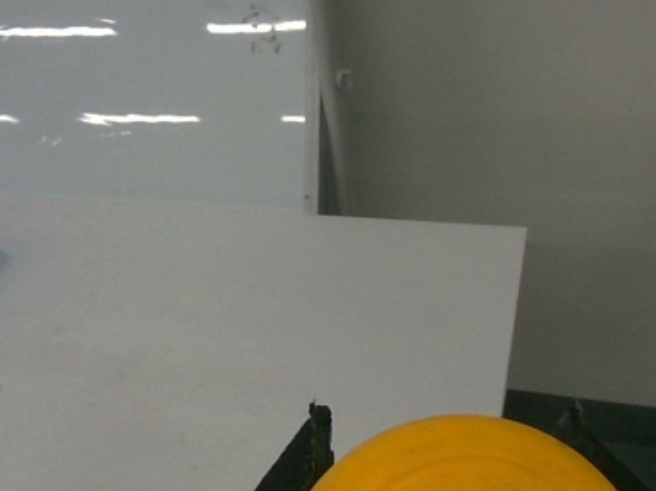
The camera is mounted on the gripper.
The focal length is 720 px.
Camera-to-point at column 117, row 393 range?
649 millimeters
Tell me: the point at column 292, row 66 or the point at column 65, row 365, which is nearer the camera?
The point at column 65, row 365
Which is the more distant of the point at column 70, row 404 and the point at column 329, row 104?
The point at column 329, row 104
How far does the point at column 34, row 329 lie from the point of view of this shot?
737 millimeters
Check whether the distance from the camera to the point at column 269, row 284 is below 400 millimeters. (yes/no)
No
